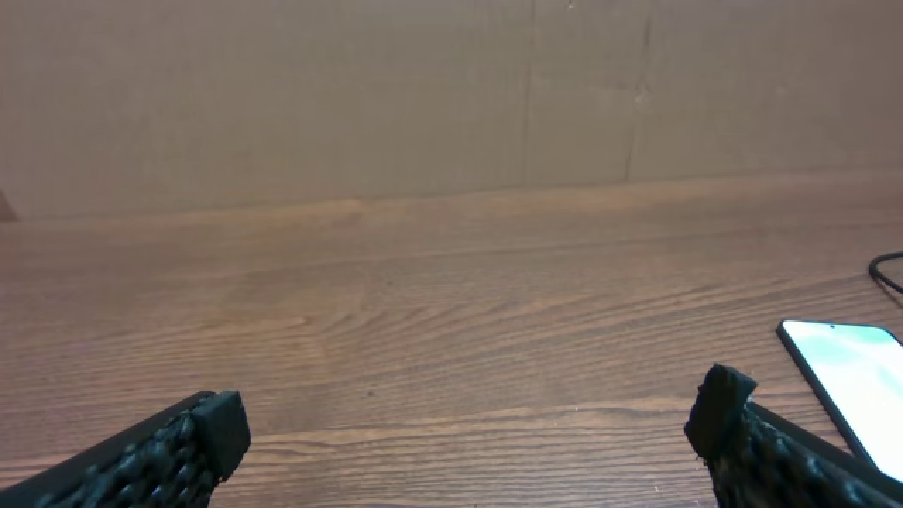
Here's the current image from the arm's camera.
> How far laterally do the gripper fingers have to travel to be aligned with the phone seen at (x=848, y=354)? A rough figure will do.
The side offset from the fingertips to the phone seen at (x=848, y=354) works out to 283mm right.
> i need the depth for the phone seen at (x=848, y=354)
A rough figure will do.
Judging by eye, the phone seen at (x=848, y=354) is 324mm from the camera.
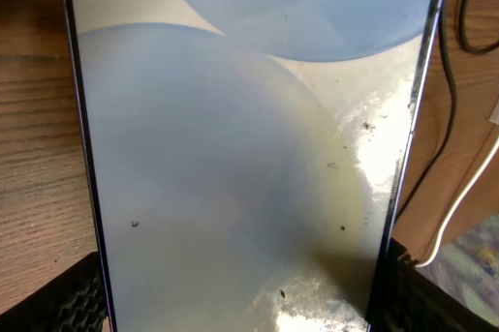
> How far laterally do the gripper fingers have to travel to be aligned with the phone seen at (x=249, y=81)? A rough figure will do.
The side offset from the fingertips to the phone seen at (x=249, y=81) works out to 5mm right.
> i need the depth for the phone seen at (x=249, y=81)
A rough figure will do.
Judging by eye, the phone seen at (x=249, y=81) is 65mm from the camera.
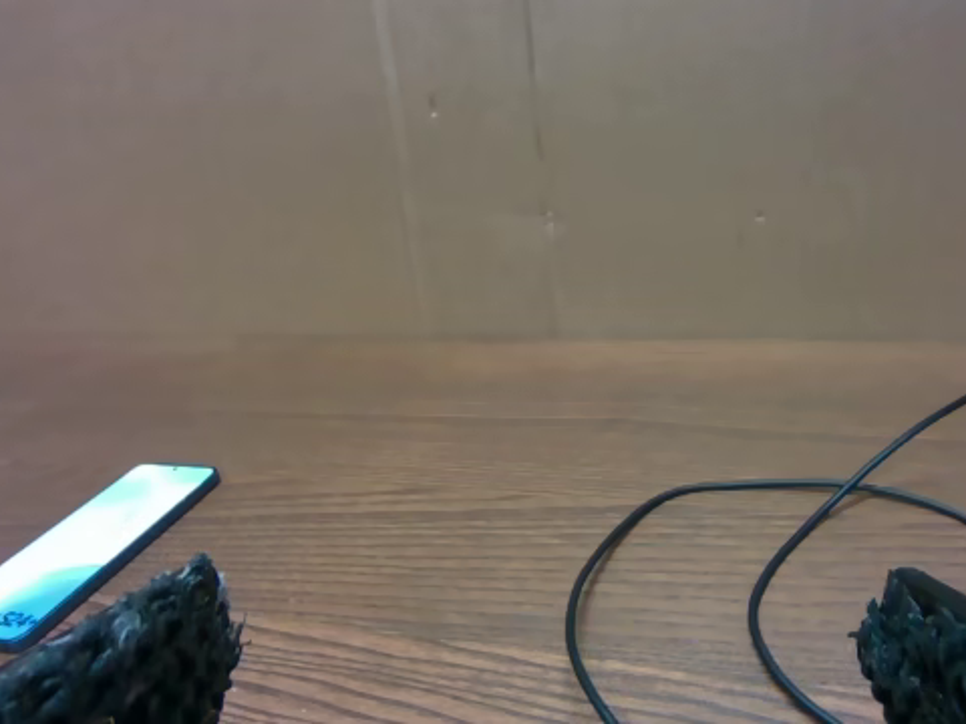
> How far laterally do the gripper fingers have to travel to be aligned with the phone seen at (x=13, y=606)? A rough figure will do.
The side offset from the fingertips to the phone seen at (x=13, y=606) works out to 310mm left.
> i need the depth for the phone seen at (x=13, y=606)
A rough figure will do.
Judging by eye, the phone seen at (x=13, y=606) is 362mm from the camera.
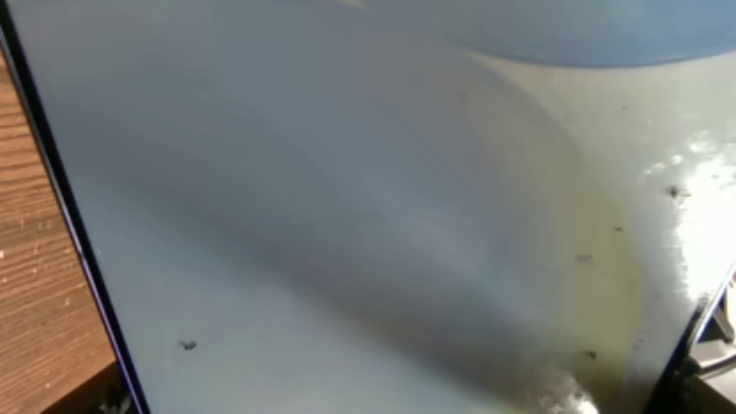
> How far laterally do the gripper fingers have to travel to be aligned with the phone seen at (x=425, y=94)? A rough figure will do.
The side offset from the fingertips to the phone seen at (x=425, y=94) works out to 7mm right.
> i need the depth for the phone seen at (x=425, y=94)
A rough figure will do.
Judging by eye, the phone seen at (x=425, y=94) is 62mm from the camera.
